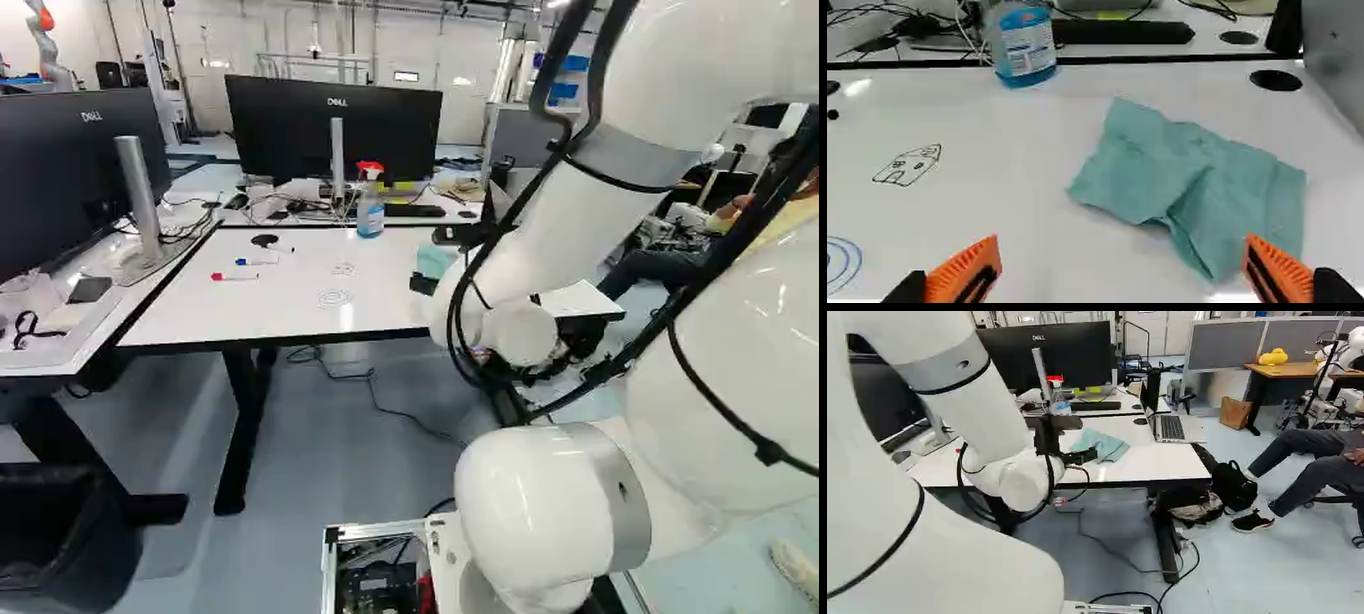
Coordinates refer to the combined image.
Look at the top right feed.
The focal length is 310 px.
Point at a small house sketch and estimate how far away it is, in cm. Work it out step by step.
Location: (909, 164)
Edge pixels: (887, 183), (936, 144)
Size in the image = sqrt((936 - 887)^2 + (183 - 144)^2) = 63 px
True size: about 7.7 cm
Distance = focal length * true size / size in the image = 310 * 7.7 / 63 = 37.9 cm
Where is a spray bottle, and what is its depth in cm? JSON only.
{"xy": [1023, 46], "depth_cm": 50.6}
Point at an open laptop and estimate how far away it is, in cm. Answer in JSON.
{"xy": [1356, 40], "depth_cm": 38.5}
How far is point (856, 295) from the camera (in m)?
0.251
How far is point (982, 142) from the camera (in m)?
0.419
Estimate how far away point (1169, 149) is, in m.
0.337
